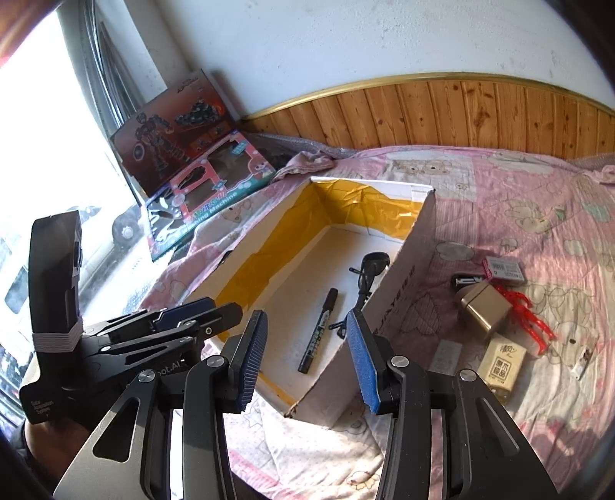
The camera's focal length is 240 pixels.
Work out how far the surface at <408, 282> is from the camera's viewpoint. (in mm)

255 mm.

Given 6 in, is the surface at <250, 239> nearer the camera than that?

Nope.

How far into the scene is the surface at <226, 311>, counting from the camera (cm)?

17.1 cm.

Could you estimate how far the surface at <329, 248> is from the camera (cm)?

44.2 cm.

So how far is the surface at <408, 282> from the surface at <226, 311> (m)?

0.198 m.

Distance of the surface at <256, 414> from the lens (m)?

0.261 m.

